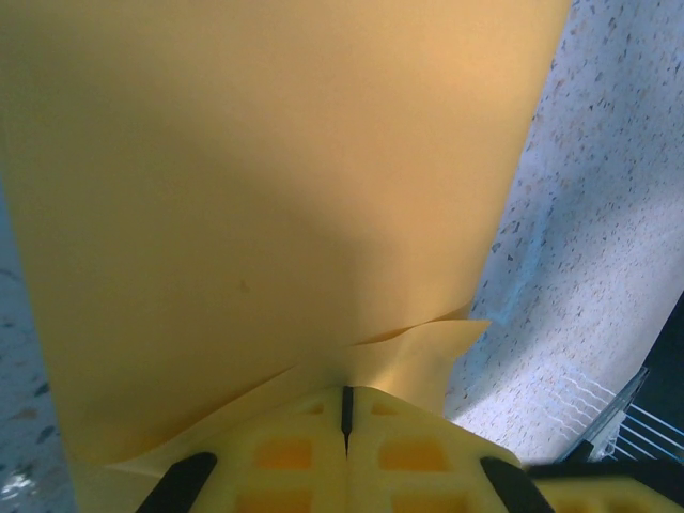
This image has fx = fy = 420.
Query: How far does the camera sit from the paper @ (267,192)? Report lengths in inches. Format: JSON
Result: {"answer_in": 2.2}
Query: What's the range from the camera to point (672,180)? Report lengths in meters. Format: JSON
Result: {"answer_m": 0.219}
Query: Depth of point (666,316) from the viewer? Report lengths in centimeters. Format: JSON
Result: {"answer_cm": 45.9}
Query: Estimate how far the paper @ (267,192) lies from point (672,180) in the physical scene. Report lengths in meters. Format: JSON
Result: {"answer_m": 0.249}
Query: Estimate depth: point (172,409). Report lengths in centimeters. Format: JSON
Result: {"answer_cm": 6.3}
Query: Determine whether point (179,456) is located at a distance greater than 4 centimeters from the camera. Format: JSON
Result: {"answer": true}
